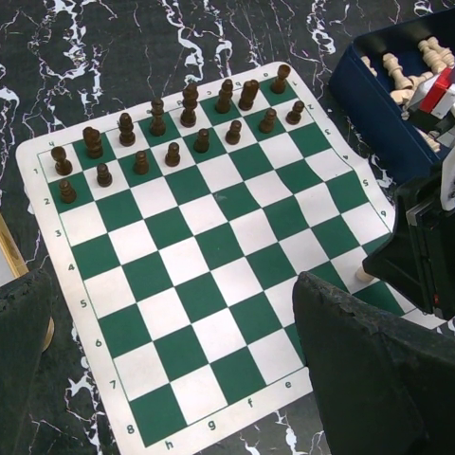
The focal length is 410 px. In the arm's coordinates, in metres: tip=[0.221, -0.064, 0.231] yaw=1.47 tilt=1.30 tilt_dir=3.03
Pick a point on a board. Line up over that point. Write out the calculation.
Board: at (183, 245)
Spot straight below the gripper: (159, 356)
Gap right in the picture ≈ 0.021 m
Gap up in the picture ≈ 0.101 m
Picture right, in the arm's axes = (cos(yaw), sin(yaw)) = (cos(1.47), sin(1.47)) = (0.101, 0.995)
Picture up, in the arm's axes = (-sin(yaw), cos(yaw)) = (-0.995, 0.101)
Move = gap right · picture right + gap up · picture up = 0.021 · (0.101, 0.995) + 0.101 · (-0.995, 0.101) = (-0.098, 0.031) m
Target = tip + move = (0.221, -0.064) + (-0.098, 0.031) = (0.123, -0.033) m
Distance to move = √((-0.098)² + 0.031²) = 0.103 m
Lined up already (within 0.02 m)? 0.103 ≥ 0.02, so no
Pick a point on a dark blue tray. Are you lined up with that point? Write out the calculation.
Dark blue tray: at (361, 90)
Spot straight below the gripper: (159, 356)
Gap right in the picture ≈ 0.208 m
Gap up in the picture ≈ 0.268 m
Picture right, in the arm's axes = (cos(yaw), sin(yaw)) = (cos(1.47), sin(1.47)) = (0.101, 0.995)
Picture up, in the arm's axes = (-sin(yaw), cos(yaw)) = (-0.995, 0.101)
Move = gap right · picture right + gap up · picture up = 0.208 · (0.101, 0.995) + 0.268 · (-0.995, 0.101) = (-0.246, 0.234) m
Target = tip + move = (0.221, -0.064) + (-0.246, 0.234) = (-0.025, 0.170) m
Distance to move = √((-0.246)² + 0.234²) = 0.340 m
Lined up (within 0.02 m)? 0.340 ≥ 0.02, so no
